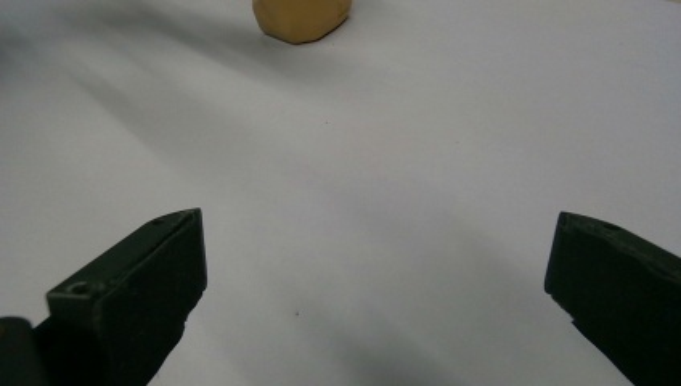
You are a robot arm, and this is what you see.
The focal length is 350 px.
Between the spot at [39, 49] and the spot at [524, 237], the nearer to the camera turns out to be the spot at [524, 237].
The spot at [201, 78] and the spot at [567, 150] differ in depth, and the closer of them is the spot at [567, 150].
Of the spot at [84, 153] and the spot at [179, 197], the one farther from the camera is the spot at [84, 153].
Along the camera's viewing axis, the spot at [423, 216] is 18 cm out.
